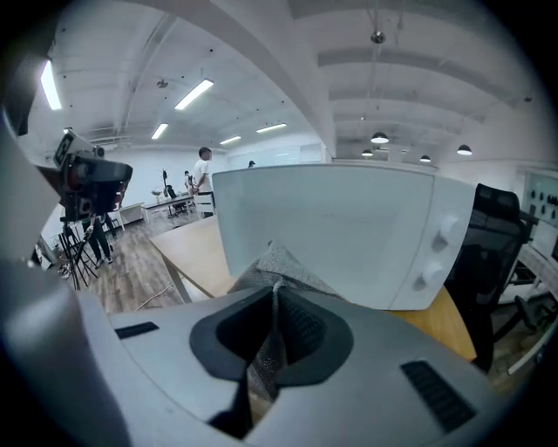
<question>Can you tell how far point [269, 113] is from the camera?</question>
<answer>about 418.5 centimeters</answer>
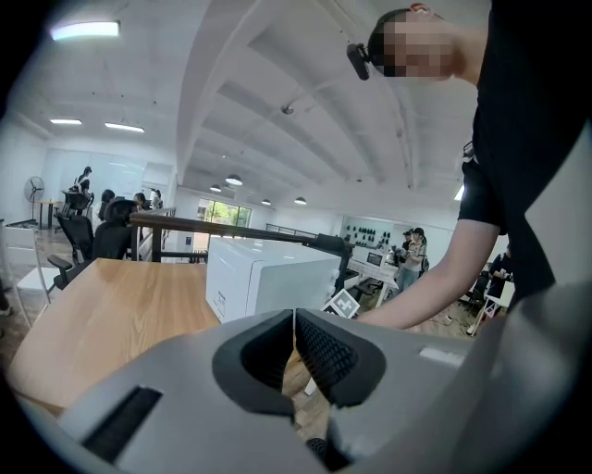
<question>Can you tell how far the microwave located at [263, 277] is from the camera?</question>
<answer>about 27.1 centimeters</answer>
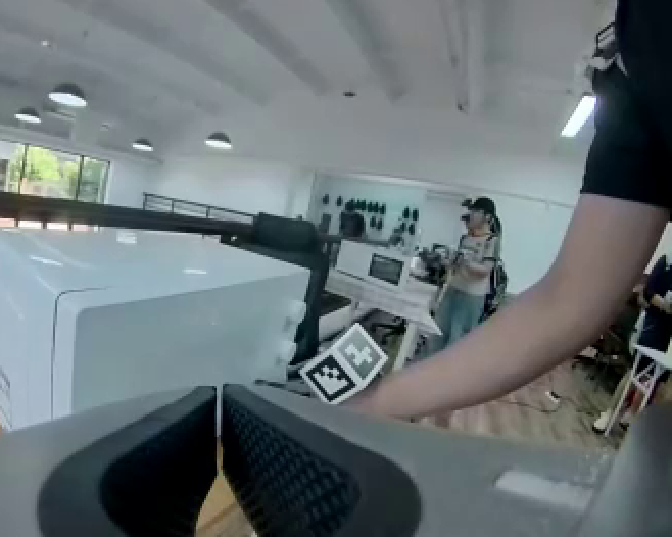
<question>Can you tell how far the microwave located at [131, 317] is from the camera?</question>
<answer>about 20.1 centimeters</answer>
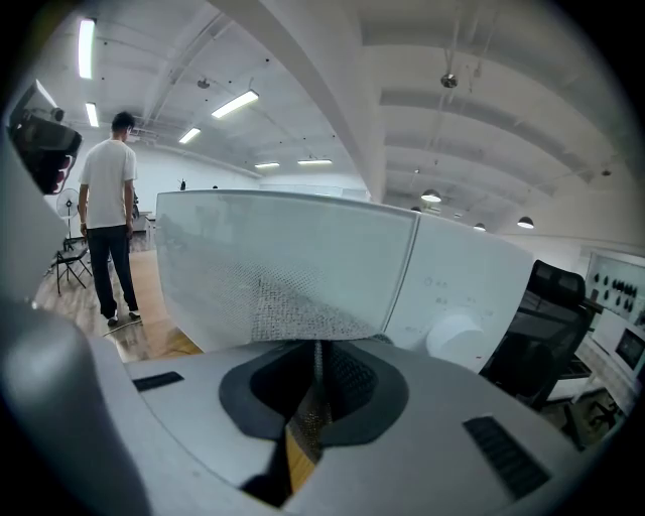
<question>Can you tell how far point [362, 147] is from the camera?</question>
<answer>about 204.4 centimeters</answer>
